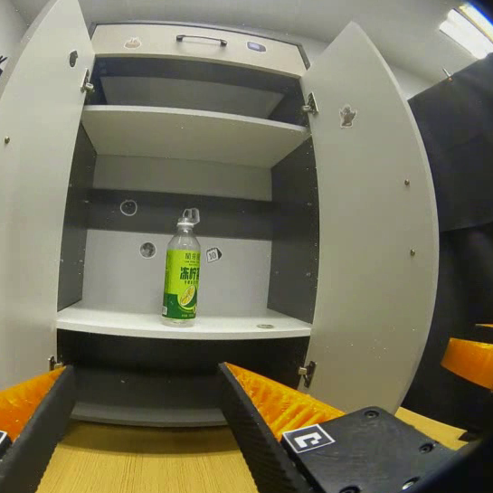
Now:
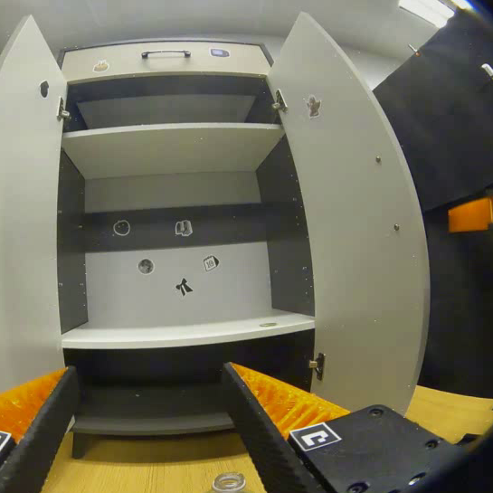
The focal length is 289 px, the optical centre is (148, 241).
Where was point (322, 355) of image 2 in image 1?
[313, 363]
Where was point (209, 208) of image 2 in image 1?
[220, 199]
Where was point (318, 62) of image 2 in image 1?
[360, 73]
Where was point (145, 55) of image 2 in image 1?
[180, 38]
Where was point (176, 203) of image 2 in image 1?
[188, 191]
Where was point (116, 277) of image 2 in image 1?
[116, 257]
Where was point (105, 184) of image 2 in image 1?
[117, 161]
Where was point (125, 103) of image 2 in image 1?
[152, 83]
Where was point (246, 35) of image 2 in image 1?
[284, 34]
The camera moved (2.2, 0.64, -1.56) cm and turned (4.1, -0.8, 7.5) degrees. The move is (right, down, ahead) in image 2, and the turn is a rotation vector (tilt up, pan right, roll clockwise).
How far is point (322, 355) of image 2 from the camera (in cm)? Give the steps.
Same point in image 1: (313, 363)
Lens distortion: too large to triangulate
Estimated depth: about 39.8 cm
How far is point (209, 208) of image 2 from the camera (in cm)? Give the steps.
Same point in image 1: (220, 199)
Lens distortion: too large to triangulate
Estimated depth: about 74.1 cm
